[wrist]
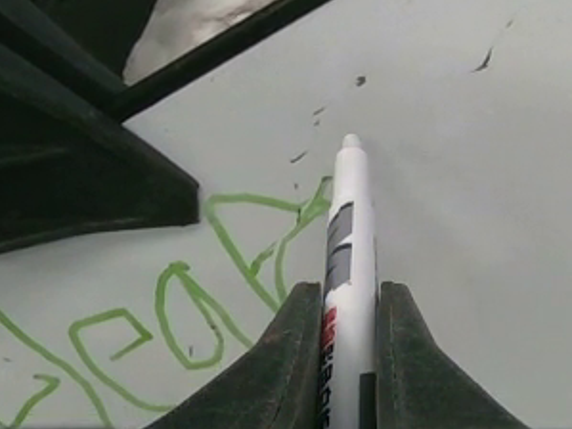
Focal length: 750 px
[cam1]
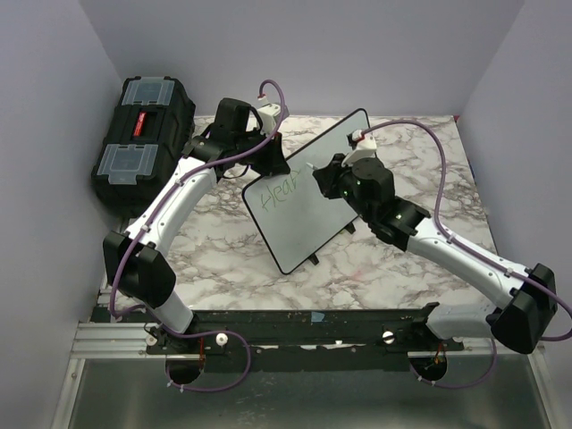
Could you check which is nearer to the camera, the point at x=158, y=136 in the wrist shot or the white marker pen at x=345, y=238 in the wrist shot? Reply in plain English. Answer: The white marker pen at x=345, y=238 in the wrist shot is in front.
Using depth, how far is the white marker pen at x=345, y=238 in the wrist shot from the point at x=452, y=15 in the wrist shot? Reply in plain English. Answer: Just about 0.066 m.
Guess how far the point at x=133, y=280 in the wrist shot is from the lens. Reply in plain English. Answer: Somewhere near 0.217 m.
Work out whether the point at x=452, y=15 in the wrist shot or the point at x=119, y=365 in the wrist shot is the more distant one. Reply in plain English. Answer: The point at x=119, y=365 in the wrist shot.
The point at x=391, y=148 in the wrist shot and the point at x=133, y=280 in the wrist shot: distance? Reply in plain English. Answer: Straight line: 0.081 m.
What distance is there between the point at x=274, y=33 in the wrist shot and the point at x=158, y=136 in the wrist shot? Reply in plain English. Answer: My estimate is 0.040 m.
